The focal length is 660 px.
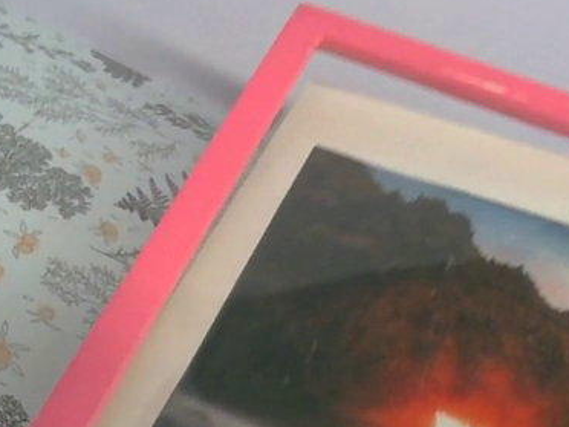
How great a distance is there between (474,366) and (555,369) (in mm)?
38

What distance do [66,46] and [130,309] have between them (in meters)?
0.403

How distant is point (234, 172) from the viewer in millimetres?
326

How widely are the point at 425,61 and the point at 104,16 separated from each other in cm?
36.1

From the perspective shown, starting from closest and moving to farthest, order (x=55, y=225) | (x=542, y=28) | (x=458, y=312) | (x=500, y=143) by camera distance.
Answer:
(x=458, y=312), (x=500, y=143), (x=55, y=225), (x=542, y=28)

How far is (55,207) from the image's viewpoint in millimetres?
470

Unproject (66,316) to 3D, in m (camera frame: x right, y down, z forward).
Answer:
(-0.134, 0.064, 0.411)

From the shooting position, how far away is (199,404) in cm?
27.6

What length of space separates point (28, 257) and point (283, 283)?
0.655 feet

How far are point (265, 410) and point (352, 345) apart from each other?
0.050 m

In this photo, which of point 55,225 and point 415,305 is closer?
point 415,305

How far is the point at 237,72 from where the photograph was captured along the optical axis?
0.653 m

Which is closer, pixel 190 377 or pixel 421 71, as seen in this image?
pixel 190 377

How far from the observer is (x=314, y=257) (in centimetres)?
31.9

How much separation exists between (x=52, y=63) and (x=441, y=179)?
38.4 centimetres

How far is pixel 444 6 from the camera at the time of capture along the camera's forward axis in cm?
60.7

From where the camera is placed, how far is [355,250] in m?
0.323

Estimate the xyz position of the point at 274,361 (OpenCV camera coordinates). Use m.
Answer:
(-0.004, 0.066, 0.290)

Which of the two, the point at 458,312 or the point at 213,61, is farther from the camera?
the point at 213,61

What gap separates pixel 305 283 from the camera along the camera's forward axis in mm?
312

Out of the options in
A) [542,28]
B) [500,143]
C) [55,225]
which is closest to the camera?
[500,143]

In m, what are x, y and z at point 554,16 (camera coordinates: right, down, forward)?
(0.249, -0.181, 0.610)

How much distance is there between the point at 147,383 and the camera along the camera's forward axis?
0.278 metres
